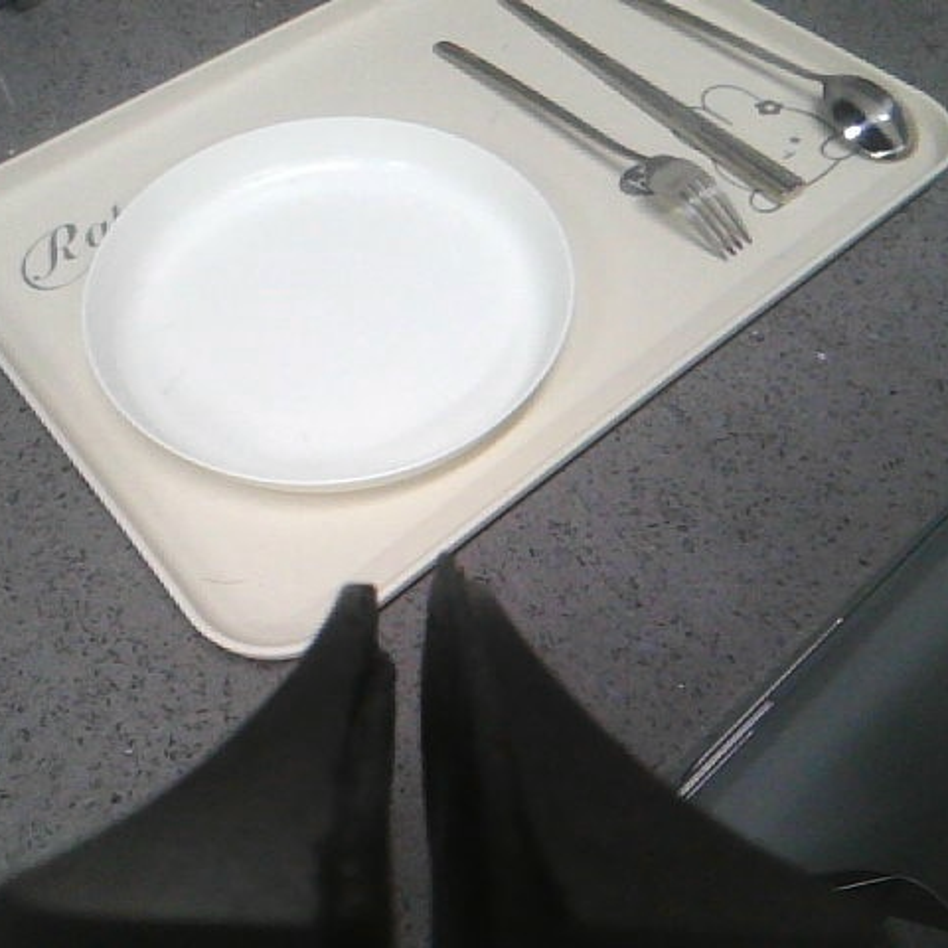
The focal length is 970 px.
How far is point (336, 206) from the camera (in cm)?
41.0
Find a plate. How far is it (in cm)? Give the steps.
Location: (326, 305)
Opposite edges: (83, 303), (571, 303)
Apparent span = 571 - 83 = 488 px
Actual span ≈ 18.2 cm
Depth = focal length * actual span / apparent span = 970 * 18.2 / 488 = 36.2 cm
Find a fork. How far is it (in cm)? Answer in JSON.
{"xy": [674, 178], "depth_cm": 40.4}
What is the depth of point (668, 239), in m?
0.393
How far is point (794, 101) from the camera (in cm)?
43.6
